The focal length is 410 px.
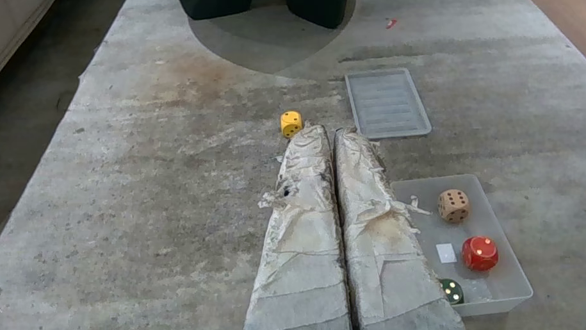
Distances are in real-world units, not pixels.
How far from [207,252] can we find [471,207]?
55.8cm

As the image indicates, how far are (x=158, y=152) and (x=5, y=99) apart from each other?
1.971ft

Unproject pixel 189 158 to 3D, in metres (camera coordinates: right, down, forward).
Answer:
(-0.261, -0.016, 1.035)

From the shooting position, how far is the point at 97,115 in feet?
3.867

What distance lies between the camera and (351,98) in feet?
3.766

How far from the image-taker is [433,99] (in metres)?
1.130

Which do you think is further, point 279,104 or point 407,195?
point 279,104

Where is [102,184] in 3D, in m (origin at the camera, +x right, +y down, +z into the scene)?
(-0.463, 0.047, 0.998)

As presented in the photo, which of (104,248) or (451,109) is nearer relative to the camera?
(104,248)

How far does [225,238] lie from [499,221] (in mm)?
577

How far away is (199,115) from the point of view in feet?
3.756

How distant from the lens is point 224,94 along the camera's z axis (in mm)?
1201

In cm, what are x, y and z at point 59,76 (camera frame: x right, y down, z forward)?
(-75.3, -28.5, 132.3)

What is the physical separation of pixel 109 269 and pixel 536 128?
3.469 ft

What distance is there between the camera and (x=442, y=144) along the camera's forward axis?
3.327 ft

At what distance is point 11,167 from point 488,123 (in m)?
1.234

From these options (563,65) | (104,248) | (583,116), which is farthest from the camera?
(563,65)

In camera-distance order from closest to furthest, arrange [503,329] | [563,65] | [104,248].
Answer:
[503,329], [104,248], [563,65]

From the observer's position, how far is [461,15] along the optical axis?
1.433 m

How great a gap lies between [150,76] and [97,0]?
65.7 cm

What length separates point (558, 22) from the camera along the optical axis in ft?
4.504

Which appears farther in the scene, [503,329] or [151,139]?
[151,139]

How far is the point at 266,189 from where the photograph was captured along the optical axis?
3.129ft
